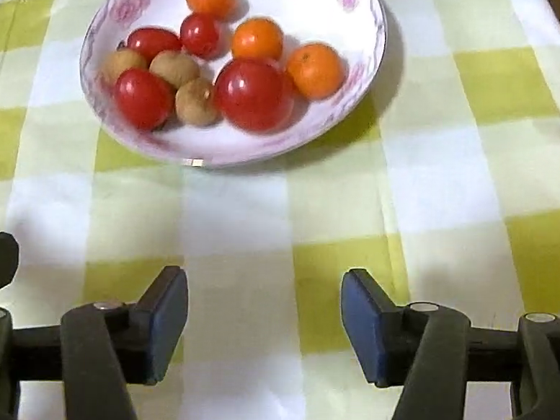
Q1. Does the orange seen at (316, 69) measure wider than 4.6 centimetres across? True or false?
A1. false

